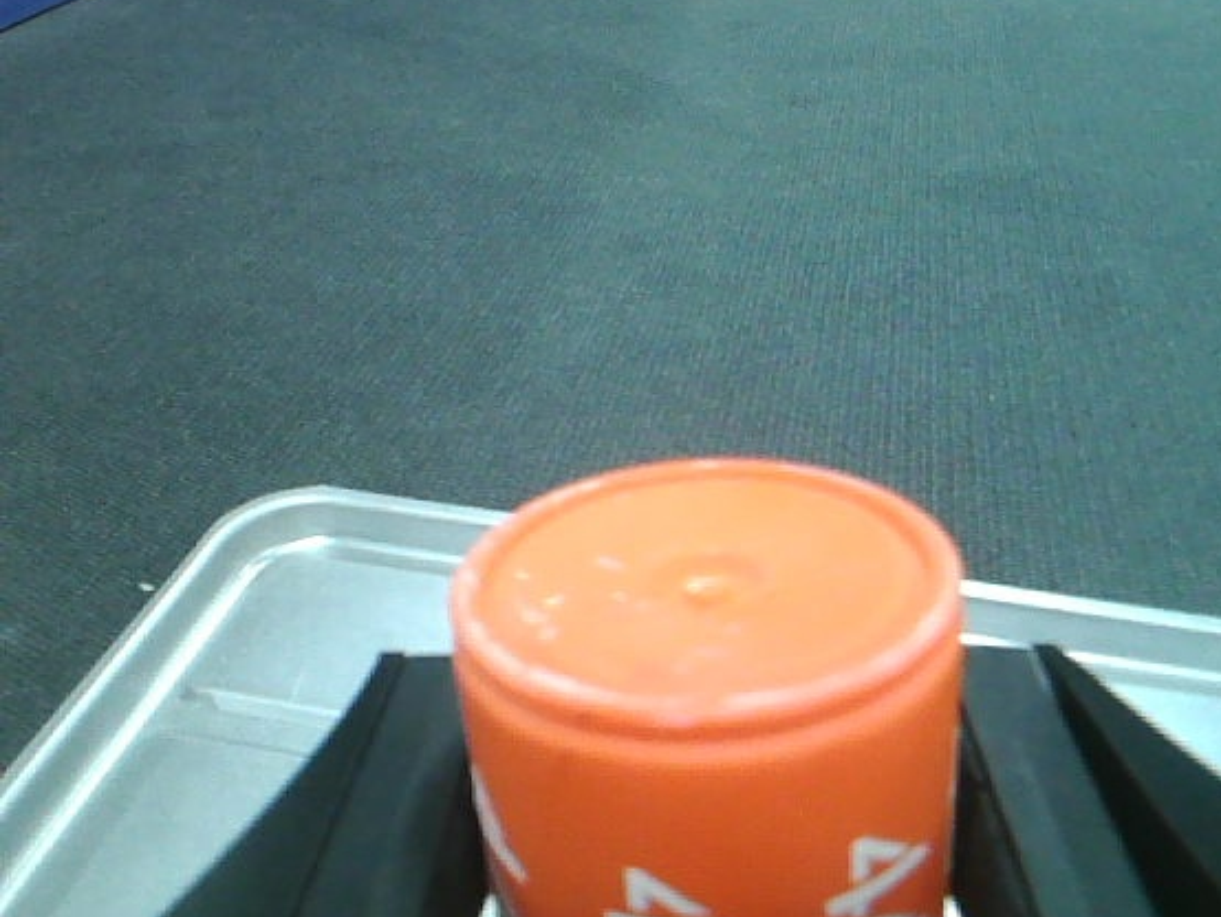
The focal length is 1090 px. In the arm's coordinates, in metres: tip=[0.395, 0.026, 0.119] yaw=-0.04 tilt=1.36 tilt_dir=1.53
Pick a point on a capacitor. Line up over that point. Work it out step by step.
Capacitor: pixel (706, 664)
Where the gripper would land: (705, 697)
Gap right in the image: about -0.001 m
Gap up in the image: about -0.029 m (measured in the arm's xy plane; from this camera angle, the point appears above the landing spot)
Image right, in the arm's axes = (cos(yaw), sin(yaw)) = (cos(-0.04), sin(-0.04)) = (0.999, -0.040)
Image up, in the arm's axes = (-sin(yaw), cos(yaw)) = (0.040, 0.999)
Move = gap right * image right + gap up * image up = -0.001 * (0.999, -0.040) + (-0.029) * (0.040, 0.999) = (-0.002, -0.029) m
Goal = tip + move = (0.395, 0.026) + (-0.002, -0.029) = (0.393, -0.003) m
Length of the move = sqrt((-0.002)^2 + (-0.029)^2) = 0.029 m
Lined up already (within 0.02 m)? 0.029 >= 0.02, so no
